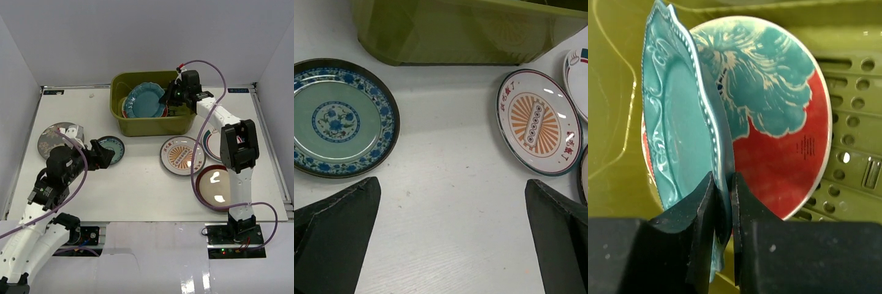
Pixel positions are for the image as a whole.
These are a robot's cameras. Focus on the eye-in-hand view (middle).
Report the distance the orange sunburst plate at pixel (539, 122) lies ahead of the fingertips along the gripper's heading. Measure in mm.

276 millimeters.

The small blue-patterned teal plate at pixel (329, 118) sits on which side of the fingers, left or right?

Left.

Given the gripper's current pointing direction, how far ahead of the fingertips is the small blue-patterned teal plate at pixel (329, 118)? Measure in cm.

15.6 centimeters.

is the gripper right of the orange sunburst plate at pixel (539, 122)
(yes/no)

No.

